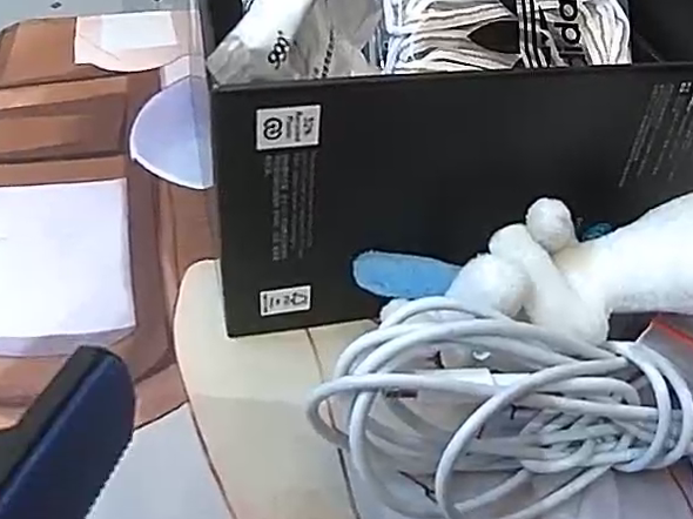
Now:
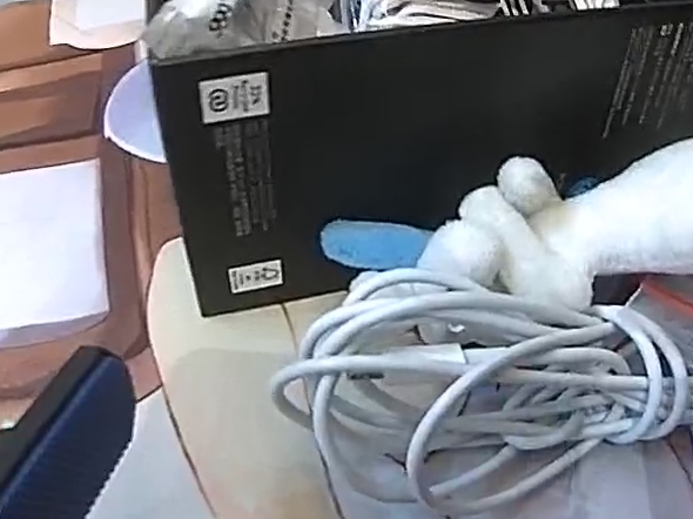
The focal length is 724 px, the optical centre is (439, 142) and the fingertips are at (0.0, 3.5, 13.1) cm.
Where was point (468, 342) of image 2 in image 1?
[493, 368]
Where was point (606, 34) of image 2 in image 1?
[630, 89]
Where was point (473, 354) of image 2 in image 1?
[501, 378]
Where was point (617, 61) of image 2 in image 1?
[637, 115]
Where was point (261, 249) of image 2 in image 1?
[293, 274]
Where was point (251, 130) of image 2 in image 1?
[299, 160]
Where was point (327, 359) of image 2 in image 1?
[367, 376]
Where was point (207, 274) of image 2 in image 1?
[238, 295]
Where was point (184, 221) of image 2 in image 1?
[224, 243]
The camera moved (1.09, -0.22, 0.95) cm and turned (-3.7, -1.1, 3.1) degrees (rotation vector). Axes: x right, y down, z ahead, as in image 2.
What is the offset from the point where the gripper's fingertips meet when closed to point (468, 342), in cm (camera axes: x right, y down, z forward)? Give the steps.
Match in image 1: (493, 368)
Lens distortion: small
Without the rotation = (493, 368) rotated by (3.7, 1.1, -3.1) degrees = (517, 314)
Shift in x = 517 - 468 = 49 px
Pixels from centre = 517 - 439 = 78 px
Depth = (focal length × move right - pixels from centre × move ahead) / shift = (724 × 1.09 - 78 × 0.95) / 49 = (789.16 - 74.1) / 49 = 715.06 / 49 = 14.6 cm
Right of the camera = (x - centre x) × depth / focal length = (468 - 439) × 14.6 / 724 = 0.6 cm
Down from the camera = (y - centre y) × depth / focal length = (342 - 142) × 14.6 / 724 = 4.0 cm
Offset = (right, down, depth) - fingertips = (0.6, 4.0, 14.6) - (0.0, 3.5, 13.1) = (0.6, 0.5, 1.5) cm
If I closed now, would that point be between the fingertips? maybe
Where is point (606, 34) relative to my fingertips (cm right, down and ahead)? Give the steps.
Match in image 1: (630, 89)
Lens distortion: small
Without the rotation = (630, 89) rotated by (3.7, 1.1, -3.1) degrees = (642, 31)
Shift in x = 642 - 606 = 36 px
Pixels from centre = 642 - 439 = 203 px
Depth = (focal length × move right - pixels from centre × move ahead) / shift = (724 × 1.09 - 203 × 0.95) / 36 = (789.16 - 192.85) / 36 = 596.31 / 36 = 16.6 cm
Right of the camera = (x - centre x) × depth / focal length = (606 - 439) × 16.6 / 724 = 3.8 cm
Down from the camera = (y - centre y) × depth / focal length = (34 - 142) × 16.6 / 724 = -2.5 cm
Offset = (right, down, depth) - fingertips = (3.8, -2.5, 16.6) - (0.0, 3.5, 13.1) = (3.8, -6.0, 3.5) cm
If I closed now, would that point be between the fingertips? no
